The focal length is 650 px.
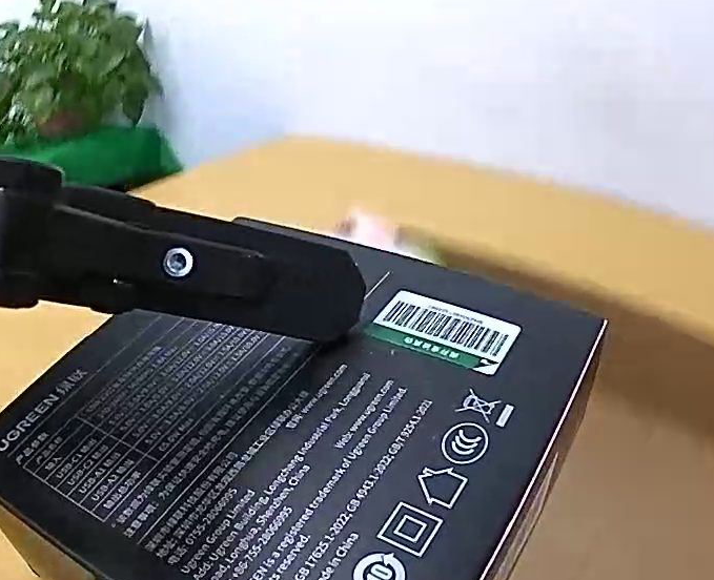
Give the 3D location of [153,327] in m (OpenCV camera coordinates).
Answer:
(-0.047, 0.008, 0.146)

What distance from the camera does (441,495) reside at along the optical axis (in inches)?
4.26

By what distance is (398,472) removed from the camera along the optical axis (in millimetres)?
112

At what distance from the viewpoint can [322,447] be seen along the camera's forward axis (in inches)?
4.55

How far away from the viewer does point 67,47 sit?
1203mm

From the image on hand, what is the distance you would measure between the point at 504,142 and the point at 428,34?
8.21 inches

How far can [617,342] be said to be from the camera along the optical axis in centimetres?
44.9

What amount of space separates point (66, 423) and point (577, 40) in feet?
2.983

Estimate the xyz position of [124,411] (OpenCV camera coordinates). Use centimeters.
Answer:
(-4.7, 2.4, 12.4)

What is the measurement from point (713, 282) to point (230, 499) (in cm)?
71.6

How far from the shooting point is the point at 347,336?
141mm

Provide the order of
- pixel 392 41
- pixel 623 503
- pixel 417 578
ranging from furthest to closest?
pixel 392 41 > pixel 623 503 > pixel 417 578

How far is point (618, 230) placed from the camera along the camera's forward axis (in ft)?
2.575

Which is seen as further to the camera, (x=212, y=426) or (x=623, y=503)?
(x=623, y=503)

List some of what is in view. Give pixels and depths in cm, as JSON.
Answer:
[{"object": "potted plant", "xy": [58, 68], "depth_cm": 117.9}, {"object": "black box", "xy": [289, 478], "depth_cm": 11.0}]

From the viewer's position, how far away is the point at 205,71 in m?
1.268

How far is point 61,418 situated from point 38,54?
52.96 inches

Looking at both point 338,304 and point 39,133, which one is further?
point 39,133
